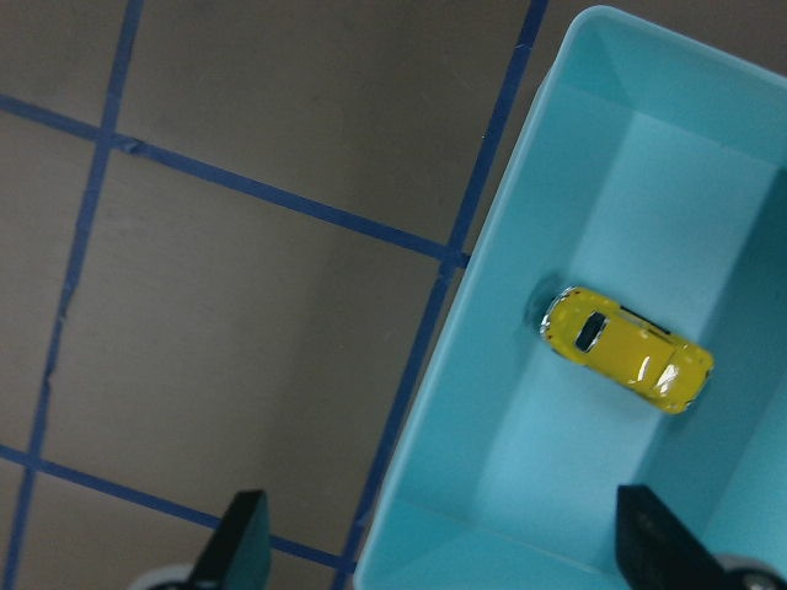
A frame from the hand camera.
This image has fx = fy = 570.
- How far do I shift left or right to line up with the car (inches)? Roughly is fine. Reply in plain English.
- Roughly 4 inches right.
- Which way in the onboard image, up or down, gets the tool pointing at the car? Reply in plain English.
- That's a move up.
- Forward gap along the gripper's pointing direction between gripper tips and the car (inches)? Roughly is fine. Reply in plain English.
- 7 inches.
